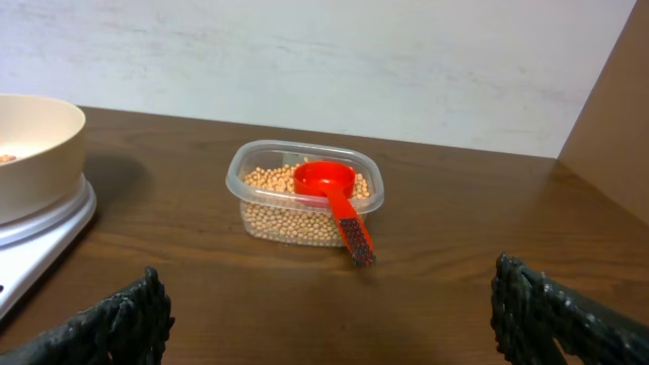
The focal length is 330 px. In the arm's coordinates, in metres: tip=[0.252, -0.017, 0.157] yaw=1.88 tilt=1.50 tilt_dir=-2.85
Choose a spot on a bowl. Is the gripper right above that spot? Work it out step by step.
Bowl: pixel (42, 121)
Where the gripper would land: below the picture
Error right in the picture ≈ -0.282 m
Error up in the picture ≈ 0.257 m
Picture right, in the arm's axes = (cos(yaw), sin(yaw)) = (cos(1.88), sin(1.88)) = (-0.304, 0.953)
Picture up, in the arm's axes = (-sin(yaw), cos(yaw)) = (-0.953, -0.304)
Move = error right × picture right + error up × picture up = -0.282 × (-0.304, 0.953) + 0.257 × (-0.953, -0.304) = (-0.159, -0.347) m
New position = tip + move = (0.252, -0.017) + (-0.159, -0.347) = (0.093, -0.364) m
Distance to move = √((-0.159)² + (-0.347)²) = 0.382 m
Lined up (within 0.02 m)? 0.382 ≥ 0.02, so no
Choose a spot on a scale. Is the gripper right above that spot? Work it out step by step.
Scale: pixel (37, 236)
Where the gripper would land: below the picture
Error right in the picture ≈ -0.229 m
Error up in the picture ≈ 0.154 m
Picture right, in the arm's axes = (cos(yaw), sin(yaw)) = (cos(1.88), sin(1.88)) = (-0.304, 0.953)
Picture up, in the arm's axes = (-sin(yaw), cos(yaw)) = (-0.953, -0.304)
Move = error right × picture right + error up × picture up = -0.229 × (-0.304, 0.953) + 0.154 × (-0.953, -0.304) = (-0.077, -0.265) m
New position = tip + move = (0.252, -0.017) + (-0.077, -0.265) = (0.175, -0.282) m
Distance to move = √((-0.077)² + (-0.265)²) = 0.276 m
Lined up (within 0.02 m)? 0.276 ≥ 0.02, so no
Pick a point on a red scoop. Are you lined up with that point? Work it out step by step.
Red scoop: pixel (322, 177)
Where the gripper would land: below the picture
Error right in the picture ≈ 0.014 m
Error up in the picture ≈ 0.251 m
Picture right, in the arm's axes = (cos(yaw), sin(yaw)) = (cos(1.88), sin(1.88)) = (-0.304, 0.953)
Picture up, in the arm's axes = (-sin(yaw), cos(yaw)) = (-0.953, -0.304)
Move = error right × picture right + error up × picture up = 0.014 × (-0.304, 0.953) + 0.251 × (-0.953, -0.304) = (-0.243, -0.063) m
New position = tip + move = (0.252, -0.017) + (-0.243, -0.063) = (0.009, -0.080) m
Distance to move = √((-0.243)² + (-0.063)²) = 0.251 m
Lined up (within 0.02 m)? 0.251 ≥ 0.02, so no
